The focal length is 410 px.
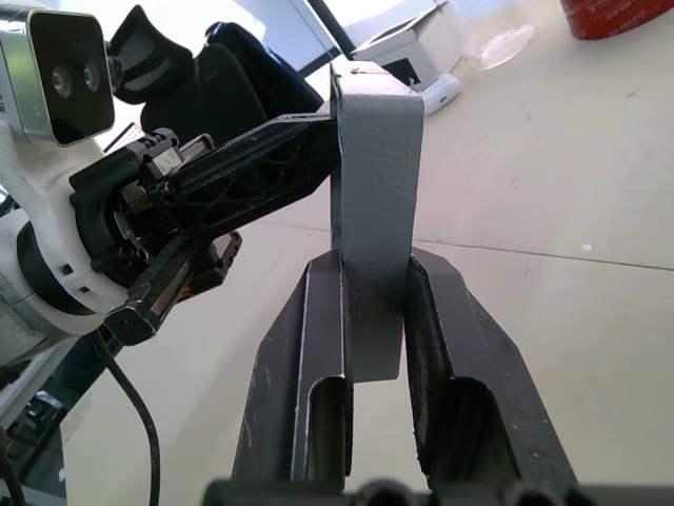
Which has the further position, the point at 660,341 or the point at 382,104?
the point at 660,341

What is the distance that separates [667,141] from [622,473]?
200 millimetres

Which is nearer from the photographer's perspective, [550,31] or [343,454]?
[343,454]

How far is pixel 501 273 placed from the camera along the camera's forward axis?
26.9 centimetres

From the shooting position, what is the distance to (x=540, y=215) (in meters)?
0.279

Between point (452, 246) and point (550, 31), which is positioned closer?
point (452, 246)

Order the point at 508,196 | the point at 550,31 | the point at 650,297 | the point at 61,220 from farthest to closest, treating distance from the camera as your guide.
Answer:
1. the point at 550,31
2. the point at 508,196
3. the point at 650,297
4. the point at 61,220

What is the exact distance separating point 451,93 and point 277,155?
1.415 feet

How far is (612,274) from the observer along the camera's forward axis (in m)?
0.218

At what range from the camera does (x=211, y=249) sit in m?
0.159

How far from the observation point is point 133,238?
0.148m

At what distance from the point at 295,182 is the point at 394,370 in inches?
2.85

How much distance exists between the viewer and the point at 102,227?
0.143 metres

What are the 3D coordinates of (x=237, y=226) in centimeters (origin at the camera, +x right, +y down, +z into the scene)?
(-3.6, -1.0, 15.3)

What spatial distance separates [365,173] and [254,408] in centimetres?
5.1

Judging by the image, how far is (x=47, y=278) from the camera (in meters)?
0.157

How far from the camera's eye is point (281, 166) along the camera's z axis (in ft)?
0.457

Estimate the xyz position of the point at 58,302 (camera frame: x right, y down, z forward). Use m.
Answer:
(-0.111, 0.020, 0.163)

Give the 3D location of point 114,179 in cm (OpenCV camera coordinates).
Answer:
(-7.7, -2.5, 14.2)

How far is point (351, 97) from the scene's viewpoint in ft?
0.276

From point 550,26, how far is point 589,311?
1.326 ft

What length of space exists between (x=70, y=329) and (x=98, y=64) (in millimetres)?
106

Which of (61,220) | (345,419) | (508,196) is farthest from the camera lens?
(508,196)
